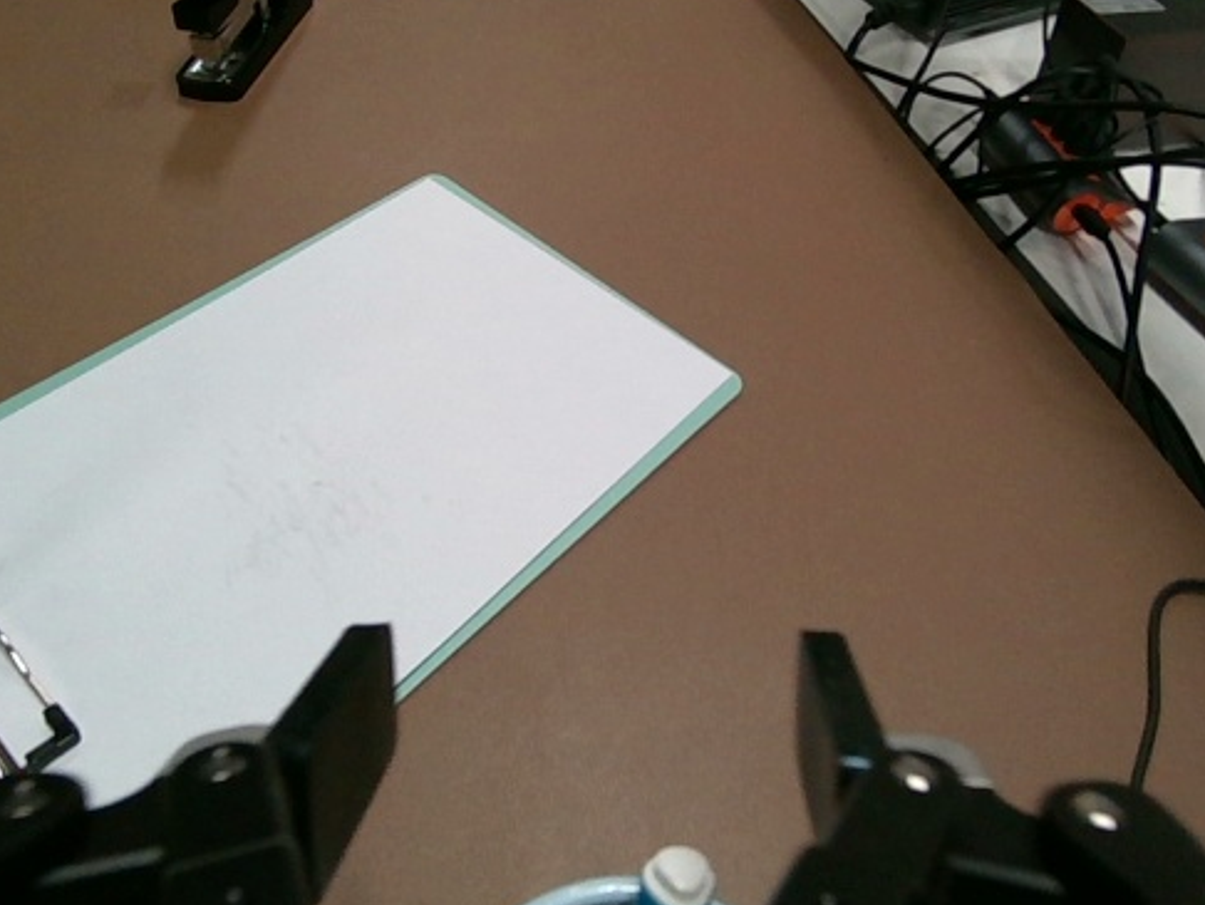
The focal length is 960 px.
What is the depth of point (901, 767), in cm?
11.2
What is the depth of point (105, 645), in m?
0.336
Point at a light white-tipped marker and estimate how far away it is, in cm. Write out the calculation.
Position in the image: (678, 881)
Edge pixels: (640, 880), (715, 880)
Apparent size = 715 - 640 = 75 px
Real size ≈ 1.6 cm
Depth = focal length * real size / apparent size = 960 * 1.6 / 75 = 20.5 cm
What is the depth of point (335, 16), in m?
0.655
